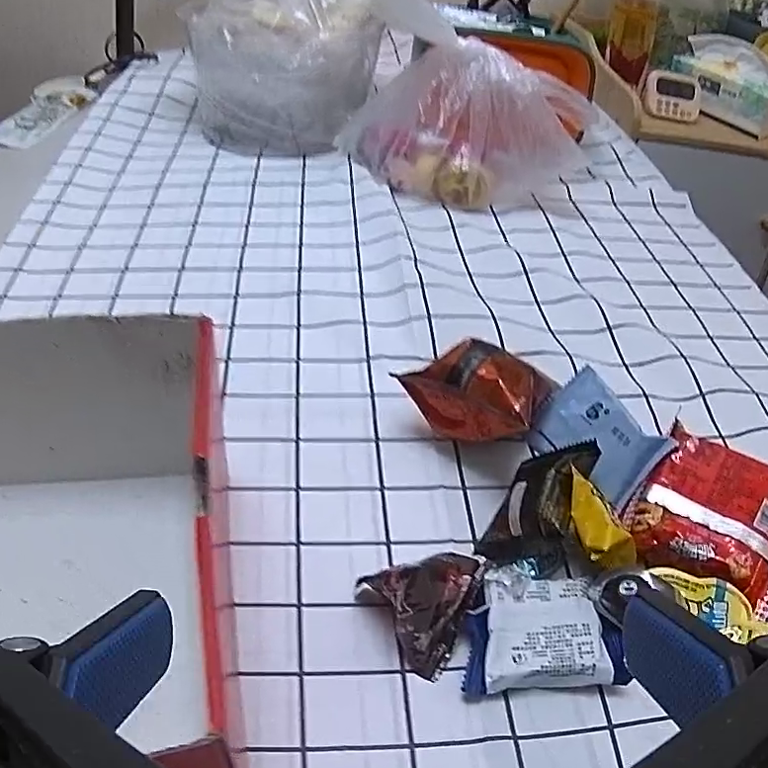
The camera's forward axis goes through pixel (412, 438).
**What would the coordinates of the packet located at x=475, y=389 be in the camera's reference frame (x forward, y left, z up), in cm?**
(40.2, -4.2, 1.7)

